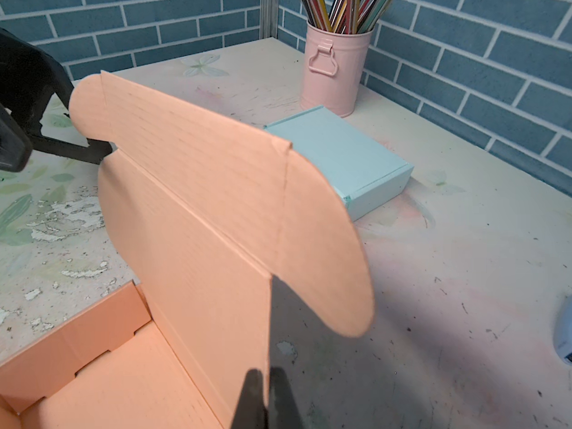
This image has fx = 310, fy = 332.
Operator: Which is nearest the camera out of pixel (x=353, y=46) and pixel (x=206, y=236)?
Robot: pixel (x=206, y=236)
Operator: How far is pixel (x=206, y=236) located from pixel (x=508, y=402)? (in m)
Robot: approximately 0.263m
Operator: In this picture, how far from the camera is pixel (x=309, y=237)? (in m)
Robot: approximately 0.078m
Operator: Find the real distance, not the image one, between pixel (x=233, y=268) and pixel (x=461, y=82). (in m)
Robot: approximately 0.527m
